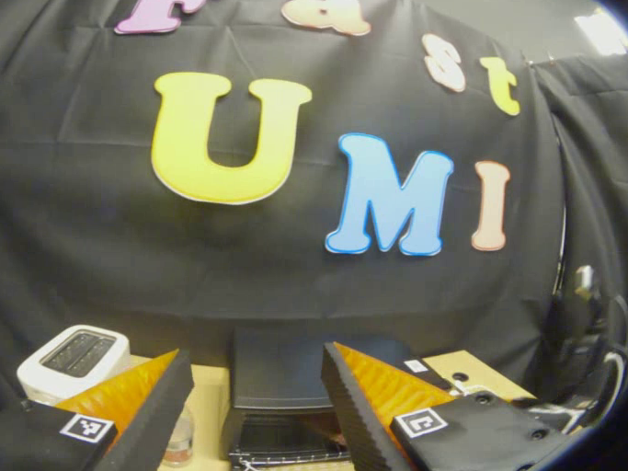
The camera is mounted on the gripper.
**Tell me if pixel column 295, row 42 is farther away than the oven at column 285, row 376. Write 1 for yes and 0 for no.**
1

**How far off is the white toaster at column 74, row 355 from whoever took this picture in centimetres? No need to be exact. Leave out the unit.**
32

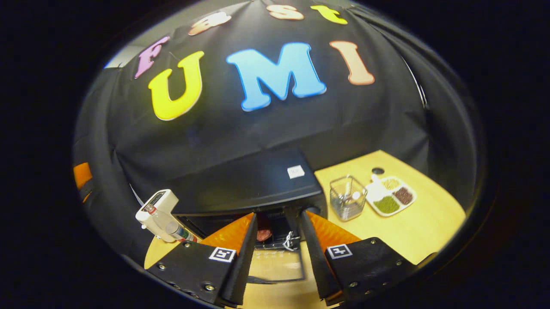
**Tell me if the black electric oven at column 253, row 184 is farther away than pixel column 219, row 118. Write 1 for yes and 0 for no.**
0

**How far off is pixel column 206, row 62 from whoever took this picture in centimetres? No need to be exact. Leave out the unit.**
37

